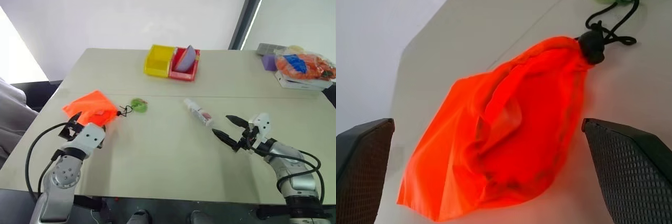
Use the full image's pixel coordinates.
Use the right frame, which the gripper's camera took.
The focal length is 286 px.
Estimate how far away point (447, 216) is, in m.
0.20
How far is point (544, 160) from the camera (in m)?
0.17
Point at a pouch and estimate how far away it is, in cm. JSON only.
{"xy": [506, 129], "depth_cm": 16.6}
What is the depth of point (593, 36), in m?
0.17
